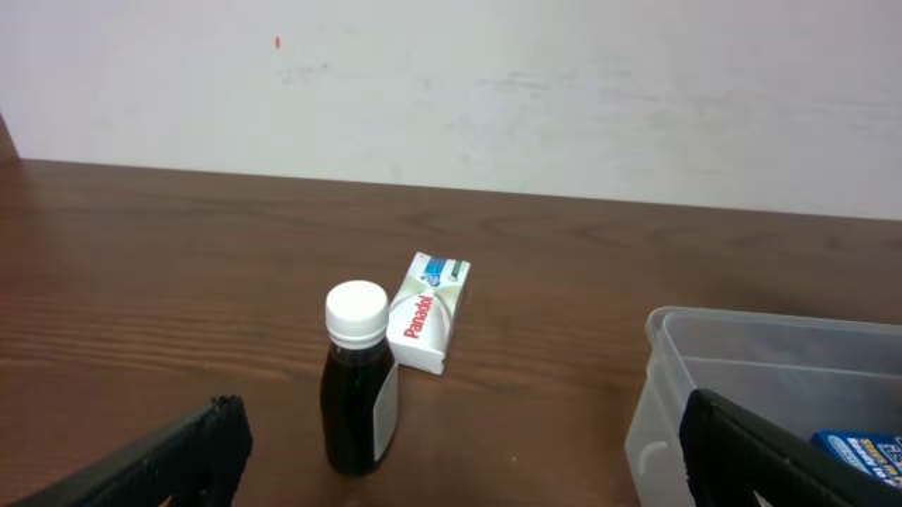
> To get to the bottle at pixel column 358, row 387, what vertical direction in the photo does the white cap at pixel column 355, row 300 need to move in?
Down.
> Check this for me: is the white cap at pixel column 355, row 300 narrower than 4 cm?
Yes.
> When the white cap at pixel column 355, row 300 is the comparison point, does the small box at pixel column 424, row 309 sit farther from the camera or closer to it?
Farther.
